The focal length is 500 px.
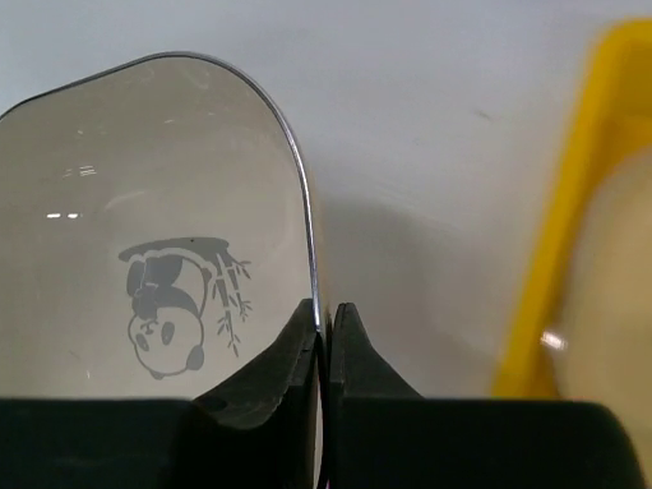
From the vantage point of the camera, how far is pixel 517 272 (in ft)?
0.830

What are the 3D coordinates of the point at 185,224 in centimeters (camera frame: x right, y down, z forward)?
(-4.8, -0.7, 17.5)

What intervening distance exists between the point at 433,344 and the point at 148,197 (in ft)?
0.516

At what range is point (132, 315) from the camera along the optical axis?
0.618ft

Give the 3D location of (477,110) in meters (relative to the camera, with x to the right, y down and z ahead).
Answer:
(0.084, -0.074, 0.273)

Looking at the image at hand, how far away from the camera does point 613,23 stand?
262 millimetres

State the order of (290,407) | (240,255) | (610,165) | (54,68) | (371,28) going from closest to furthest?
1. (290,407)
2. (240,255)
3. (610,165)
4. (371,28)
5. (54,68)

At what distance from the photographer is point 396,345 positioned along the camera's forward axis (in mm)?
261

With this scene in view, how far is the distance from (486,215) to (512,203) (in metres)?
0.014

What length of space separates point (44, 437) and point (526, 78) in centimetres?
28.8

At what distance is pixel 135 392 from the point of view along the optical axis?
0.611ft

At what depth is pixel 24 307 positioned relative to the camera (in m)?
0.190

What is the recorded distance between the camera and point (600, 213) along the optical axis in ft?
0.679

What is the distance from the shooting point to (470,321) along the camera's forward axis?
10.03 inches

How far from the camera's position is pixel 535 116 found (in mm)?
264

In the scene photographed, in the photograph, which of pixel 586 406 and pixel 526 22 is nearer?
pixel 586 406

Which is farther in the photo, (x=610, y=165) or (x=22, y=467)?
(x=610, y=165)

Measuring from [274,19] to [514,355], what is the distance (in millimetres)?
242

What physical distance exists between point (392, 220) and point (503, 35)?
0.122 metres

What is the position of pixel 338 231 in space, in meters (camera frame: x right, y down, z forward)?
(0.007, -0.007, 0.280)

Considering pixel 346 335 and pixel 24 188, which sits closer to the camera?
pixel 346 335

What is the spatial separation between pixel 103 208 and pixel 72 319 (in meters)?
0.045

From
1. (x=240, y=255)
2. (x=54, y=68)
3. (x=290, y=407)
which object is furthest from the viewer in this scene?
(x=54, y=68)
